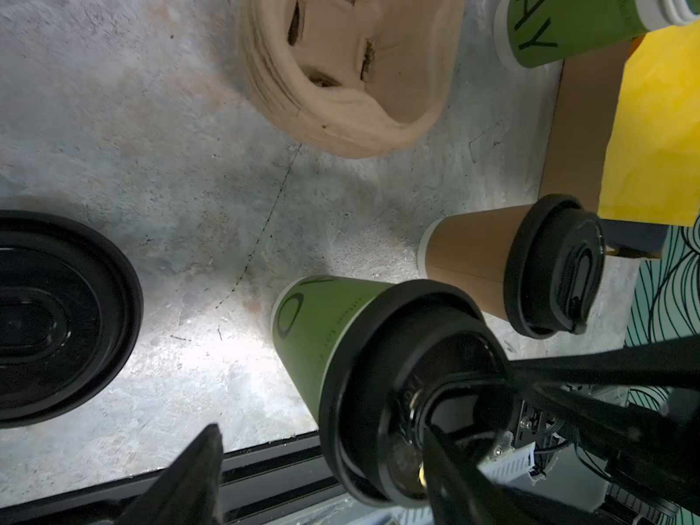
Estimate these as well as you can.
Say how far the surface at 316,185 is from the surface at 477,374. Use a full sentence. Answer: The surface at 316,185 and the surface at 477,374 are 14.5 centimeters apart.
In terms of depth, which comes first from the camera: the surface at 255,411 or the surface at 106,313? Use a full sentence. Answer: Of the surface at 255,411 and the surface at 106,313, nearest the camera position is the surface at 106,313.
In this picture, how far from the camera is the surface at 208,188? Use a full sentence. Answer: Looking through the camera, the surface at 208,188 is about 16.6 centimeters away.
